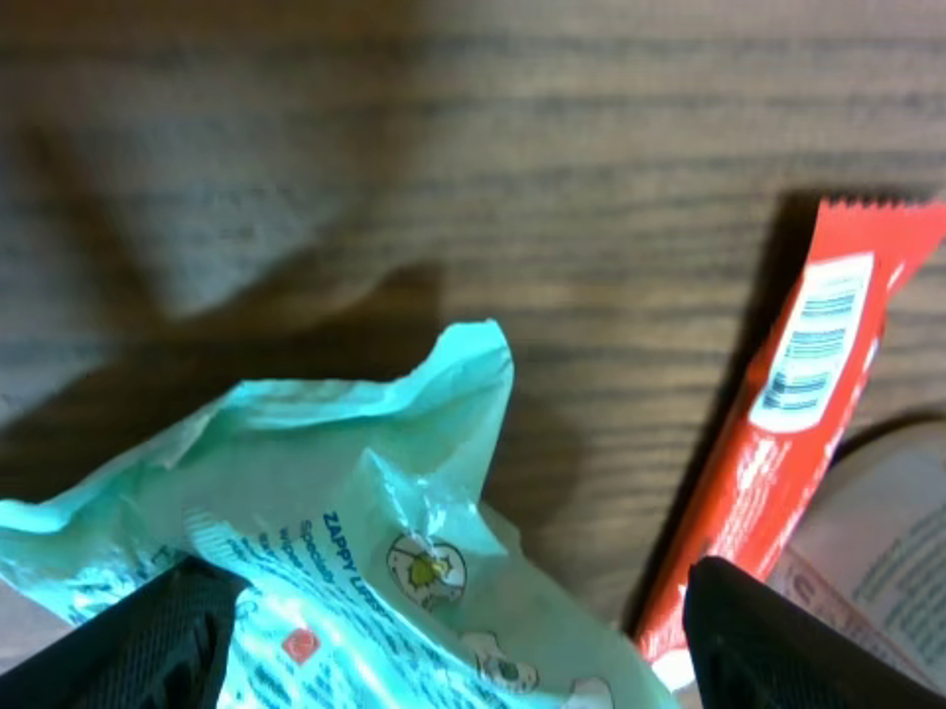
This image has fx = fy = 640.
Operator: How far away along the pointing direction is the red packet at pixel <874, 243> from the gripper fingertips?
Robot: About 3.2 cm along the axis.
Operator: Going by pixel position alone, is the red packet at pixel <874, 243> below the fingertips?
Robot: No.
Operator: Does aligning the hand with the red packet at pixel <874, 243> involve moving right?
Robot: Yes
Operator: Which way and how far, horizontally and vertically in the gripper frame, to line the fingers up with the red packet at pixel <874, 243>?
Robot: Go 6.9 cm right and 4.4 cm up.
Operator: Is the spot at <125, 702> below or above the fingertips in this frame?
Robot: In the frame, the spot at <125, 702> is below the fingertips.
